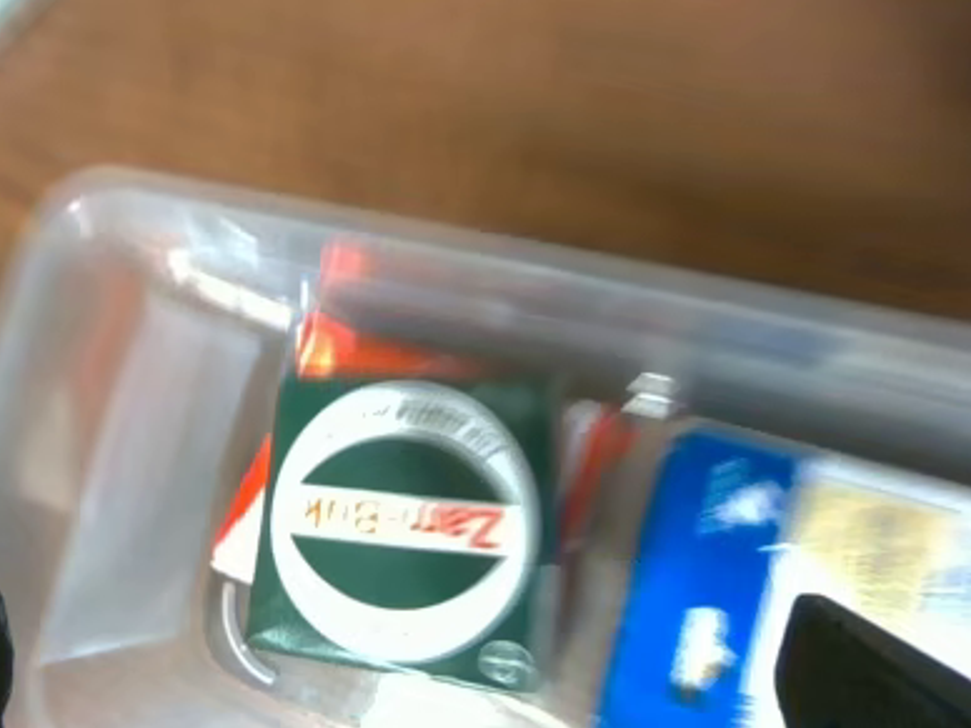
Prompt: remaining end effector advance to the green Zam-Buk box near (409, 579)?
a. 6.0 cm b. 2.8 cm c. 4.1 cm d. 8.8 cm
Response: a

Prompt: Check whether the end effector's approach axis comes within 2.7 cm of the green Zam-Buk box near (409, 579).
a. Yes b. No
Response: b

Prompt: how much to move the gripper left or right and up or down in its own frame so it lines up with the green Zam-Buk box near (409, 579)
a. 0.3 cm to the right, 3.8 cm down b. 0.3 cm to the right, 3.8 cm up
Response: a

